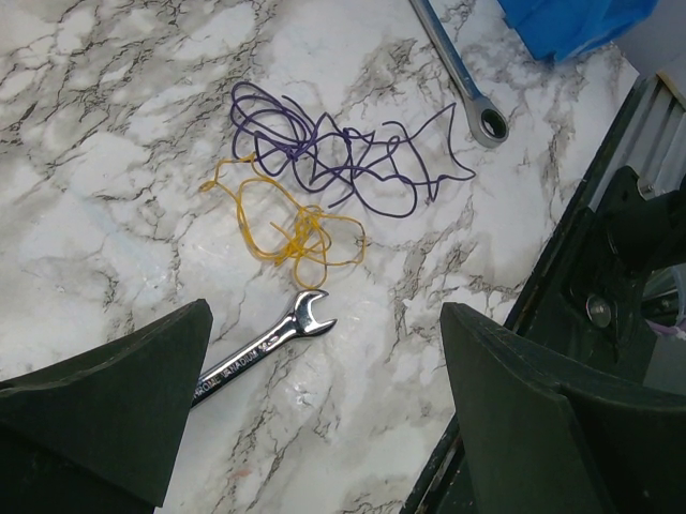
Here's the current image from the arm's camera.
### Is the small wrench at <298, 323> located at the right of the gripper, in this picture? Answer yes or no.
no

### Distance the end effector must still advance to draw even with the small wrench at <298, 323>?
48 mm

